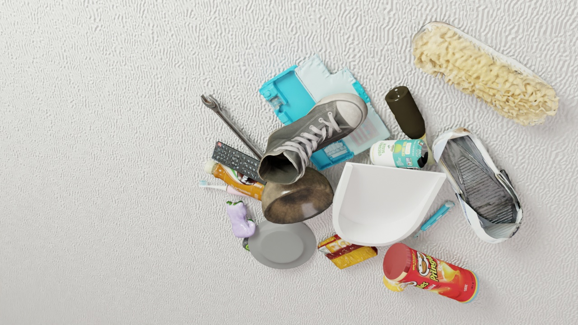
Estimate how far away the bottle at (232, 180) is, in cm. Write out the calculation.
Opposite edges: (205, 171), (264, 186)
True size parallel to the image plane ≈ 14.6 cm
Size in pixels = √((264 - 205)² + (186 - 171)²) = 61 px
Focal length ≈ 410 px
Distance = focal length × true size / size in pixels = 410 × 14.6 / 61 = 98.1 cm
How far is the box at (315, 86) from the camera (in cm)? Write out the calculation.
Opposite edges: (294, 65), (351, 158)
True size parallel to the image plane ≈ 22.0 cm
Size in pixels = √((351 - 294)² + (158 - 65)²) = 109 px
Distance = focal length × true size / size in pixels = 410 × 22.0 / 109 = 82.8 cm
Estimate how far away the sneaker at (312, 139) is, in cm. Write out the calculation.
Opposite edges: (261, 178), (355, 94)
True size parallel to the image plane ≈ 24.1 cm
Size in pixels = √((355 - 261)² + (178 - 94)²) = 126 px
Distance = focal length × true size / size in pixels = 410 × 24.1 / 126 = 78.4 cm
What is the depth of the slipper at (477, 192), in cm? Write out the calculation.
Opposite edges: (450, 129), (509, 238)
True size parallel to the image plane ≈ 24.8 cm
Size in pixels = √((509 - 450)² + (238 - 129)²) = 124 px
Distance = focal length × true size / size in pixels = 410 × 24.8 / 124 = 82.0 cm
